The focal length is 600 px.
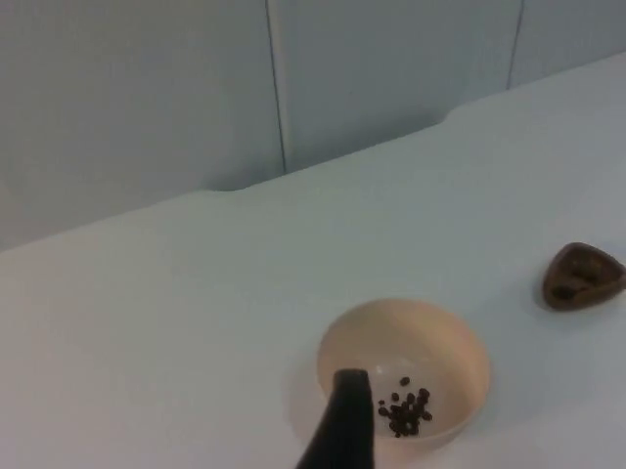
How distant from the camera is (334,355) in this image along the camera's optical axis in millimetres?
530

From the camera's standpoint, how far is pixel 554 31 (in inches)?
37.23

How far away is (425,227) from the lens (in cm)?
73.2

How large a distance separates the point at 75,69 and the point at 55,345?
11.42 inches

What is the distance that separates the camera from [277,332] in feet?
2.018

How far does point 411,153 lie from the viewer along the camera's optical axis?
856 mm

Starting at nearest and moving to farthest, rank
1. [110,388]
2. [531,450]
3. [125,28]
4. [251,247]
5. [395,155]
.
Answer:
[531,450] < [110,388] < [125,28] < [251,247] < [395,155]

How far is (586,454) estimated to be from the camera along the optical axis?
50.0cm

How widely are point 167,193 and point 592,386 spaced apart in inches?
21.49

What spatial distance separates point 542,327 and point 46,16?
58.2cm

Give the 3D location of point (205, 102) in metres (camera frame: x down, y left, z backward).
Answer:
(-0.175, 0.136, -0.737)

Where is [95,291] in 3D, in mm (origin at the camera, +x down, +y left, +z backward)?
(52, 247, -674)

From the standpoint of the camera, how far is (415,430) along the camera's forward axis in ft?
1.706

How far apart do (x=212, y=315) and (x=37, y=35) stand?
33.2 cm

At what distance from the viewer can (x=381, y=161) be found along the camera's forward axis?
84.4cm

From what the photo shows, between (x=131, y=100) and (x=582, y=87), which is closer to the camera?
(x=131, y=100)

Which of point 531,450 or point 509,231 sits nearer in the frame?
point 531,450

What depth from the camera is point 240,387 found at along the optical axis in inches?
22.28

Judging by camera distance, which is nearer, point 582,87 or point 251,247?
point 251,247

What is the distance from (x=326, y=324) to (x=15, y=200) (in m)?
0.392

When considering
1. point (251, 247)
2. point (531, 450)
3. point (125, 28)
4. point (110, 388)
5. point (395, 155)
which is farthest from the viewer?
point (395, 155)

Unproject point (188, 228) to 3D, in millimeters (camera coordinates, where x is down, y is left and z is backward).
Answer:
(-21, 161, -753)

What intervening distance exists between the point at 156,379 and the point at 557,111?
707 millimetres
